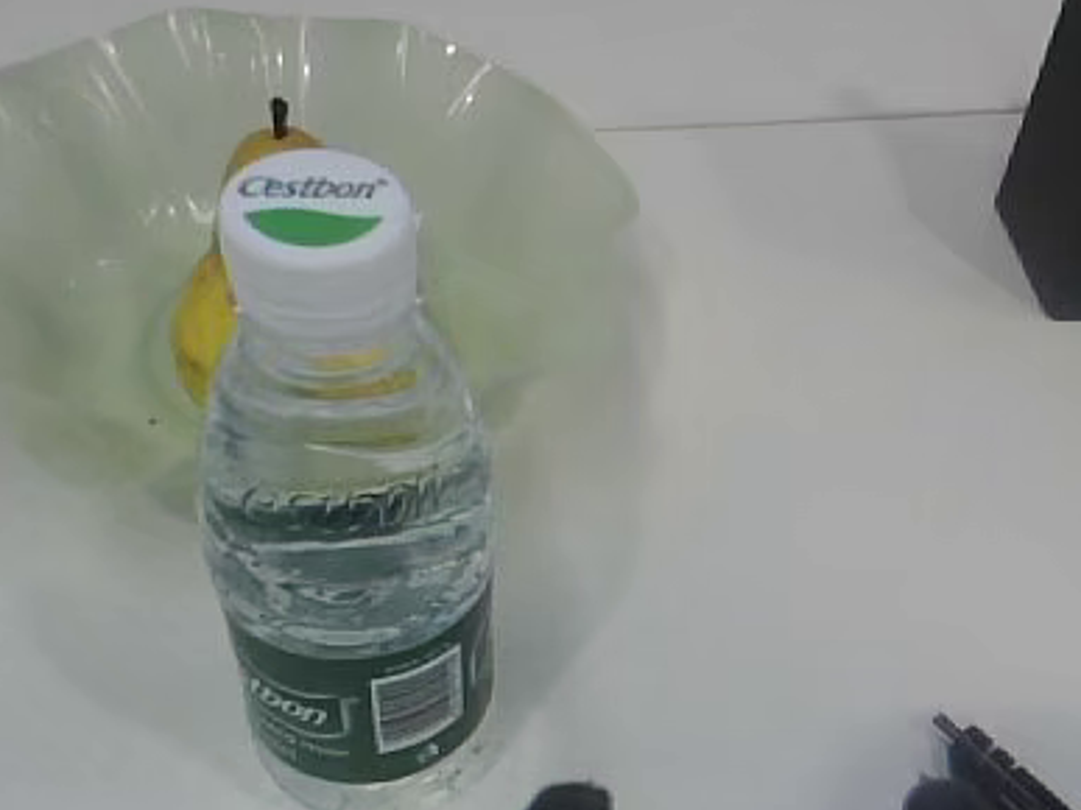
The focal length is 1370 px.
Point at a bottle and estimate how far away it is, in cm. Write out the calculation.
Pixel: (347, 467)
Opposite edges: (202, 484), (490, 484)
Apparent size = 490 - 202 = 288 px
True size ~ 5.4 cm
Distance = focal length * true size / apparent size = 1370 * 5.4 / 288 = 25.7 cm
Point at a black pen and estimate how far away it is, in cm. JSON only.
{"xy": [1023, 803], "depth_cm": 36.9}
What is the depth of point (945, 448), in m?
0.46
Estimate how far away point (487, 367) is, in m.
0.45
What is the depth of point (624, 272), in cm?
49.9
